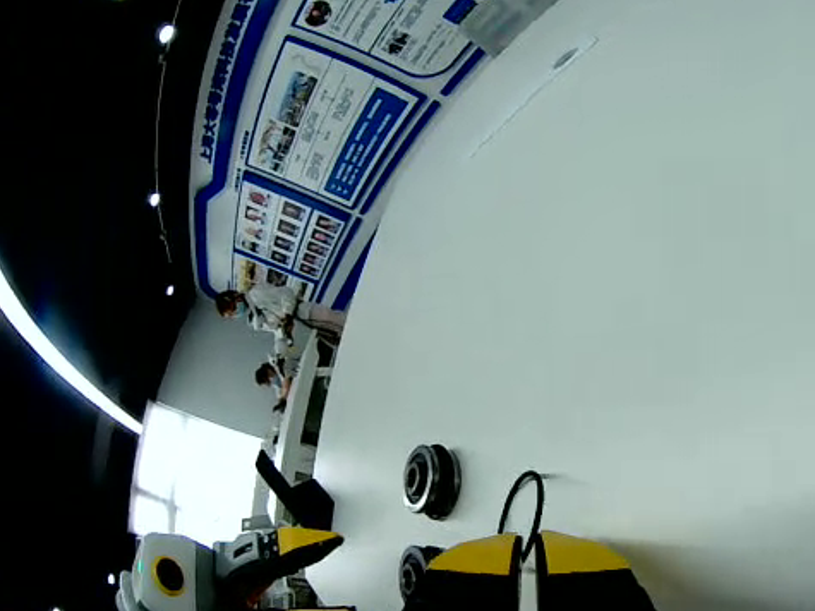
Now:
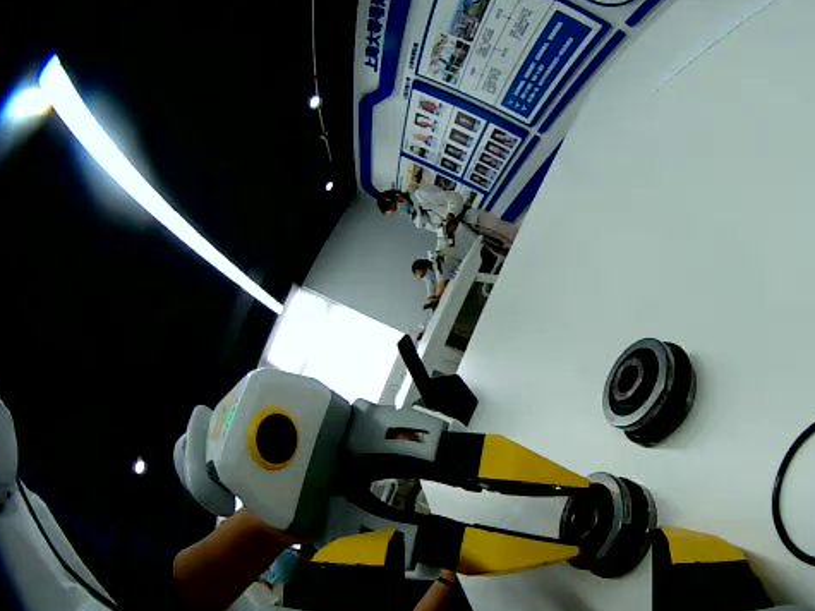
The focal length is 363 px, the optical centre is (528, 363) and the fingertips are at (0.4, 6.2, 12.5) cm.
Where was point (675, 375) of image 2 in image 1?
[439, 468]
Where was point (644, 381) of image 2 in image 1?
[420, 478]
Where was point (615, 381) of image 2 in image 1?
[406, 480]
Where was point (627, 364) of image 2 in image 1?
[410, 467]
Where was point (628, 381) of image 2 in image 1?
[412, 479]
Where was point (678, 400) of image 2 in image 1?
[447, 485]
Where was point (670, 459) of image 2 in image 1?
[454, 526]
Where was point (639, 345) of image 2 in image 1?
[416, 451]
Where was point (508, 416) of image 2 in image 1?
[357, 510]
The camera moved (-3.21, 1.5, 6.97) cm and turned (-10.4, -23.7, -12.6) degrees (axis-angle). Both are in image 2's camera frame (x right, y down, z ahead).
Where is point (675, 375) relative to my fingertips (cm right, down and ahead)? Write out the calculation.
Same point in image 1: (439, 468)
Lens distortion: too large to triangulate
Depth ≈ 13.2 cm
Right of the camera ≈ 5.6 cm
Down from the camera ≈ 0.4 cm
Offset = (right, down, depth) - fingertips = (5.6, 0.4, 13.2) - (0.4, 6.2, 12.5) = (5.2, -5.8, 0.7) cm
Would the fingertips close on that exact spot? no
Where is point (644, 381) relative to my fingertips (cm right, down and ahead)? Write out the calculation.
Same point in image 1: (420, 478)
Lens distortion: too large to triangulate
Depth ≈ 13.8 cm
Right of the camera ≈ 4.6 cm
Down from the camera ≈ 0.7 cm
Offset = (right, down, depth) - fingertips = (4.6, 0.7, 13.8) - (0.4, 6.2, 12.5) = (4.2, -5.5, 1.3) cm
Would the fingertips close on that exact spot? no
